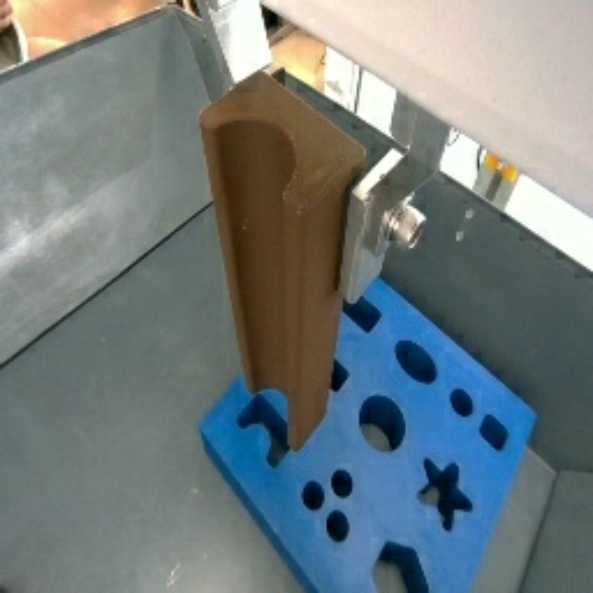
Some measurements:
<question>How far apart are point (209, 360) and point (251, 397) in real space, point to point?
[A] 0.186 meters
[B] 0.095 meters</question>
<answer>[B] 0.095 meters</answer>
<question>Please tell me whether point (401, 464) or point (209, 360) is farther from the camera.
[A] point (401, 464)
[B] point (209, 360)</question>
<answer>[B] point (209, 360)</answer>
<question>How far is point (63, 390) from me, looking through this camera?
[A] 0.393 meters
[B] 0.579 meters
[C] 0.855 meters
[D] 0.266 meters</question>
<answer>[A] 0.393 meters</answer>
